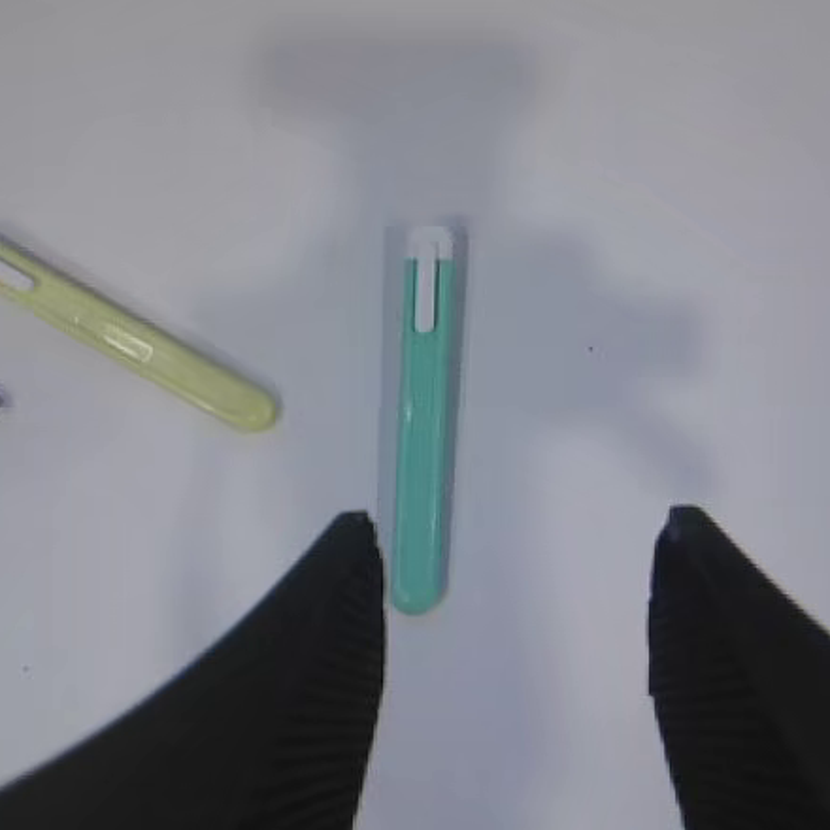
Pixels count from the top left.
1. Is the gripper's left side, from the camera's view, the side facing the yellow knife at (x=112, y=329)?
Yes
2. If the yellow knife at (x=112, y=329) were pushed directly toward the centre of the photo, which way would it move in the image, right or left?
Right
